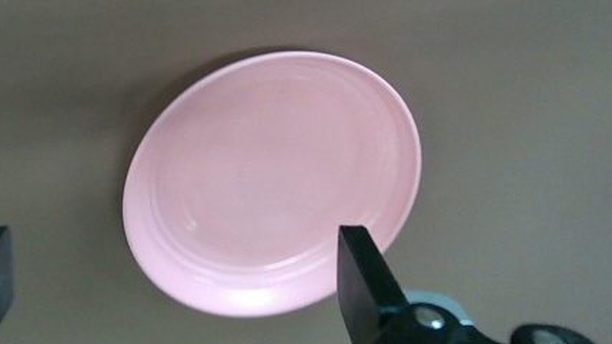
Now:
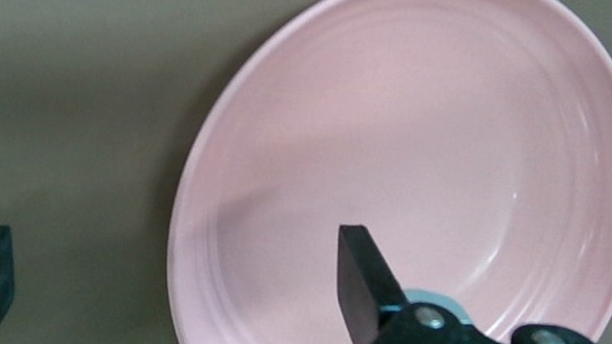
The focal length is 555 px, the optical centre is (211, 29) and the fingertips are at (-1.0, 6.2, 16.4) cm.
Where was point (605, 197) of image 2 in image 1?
[397, 187]
